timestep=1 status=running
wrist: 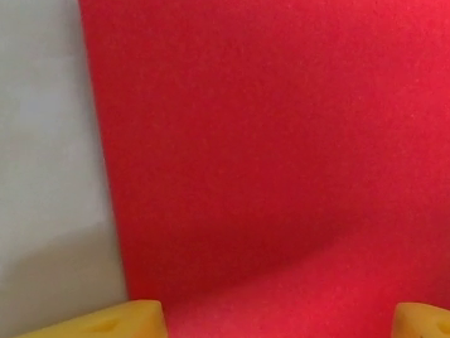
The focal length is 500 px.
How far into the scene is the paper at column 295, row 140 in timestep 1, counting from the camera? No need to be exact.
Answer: approximately 10 cm
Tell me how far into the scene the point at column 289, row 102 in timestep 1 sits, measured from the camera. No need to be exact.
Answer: approximately 10 cm
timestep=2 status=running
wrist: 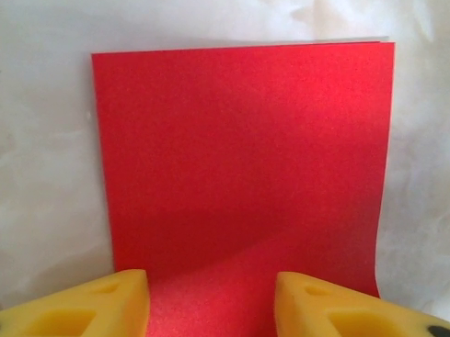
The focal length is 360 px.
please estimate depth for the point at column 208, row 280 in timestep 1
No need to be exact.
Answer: approximately 10 cm
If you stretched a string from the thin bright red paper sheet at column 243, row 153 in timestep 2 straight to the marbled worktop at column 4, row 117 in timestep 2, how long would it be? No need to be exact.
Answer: approximately 6 cm
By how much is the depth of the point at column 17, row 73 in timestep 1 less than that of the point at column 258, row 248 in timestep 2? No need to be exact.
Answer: 3 cm
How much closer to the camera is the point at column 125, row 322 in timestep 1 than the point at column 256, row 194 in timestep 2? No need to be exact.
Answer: 2 cm
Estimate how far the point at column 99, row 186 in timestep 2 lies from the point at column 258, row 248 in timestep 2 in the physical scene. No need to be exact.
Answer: approximately 5 cm
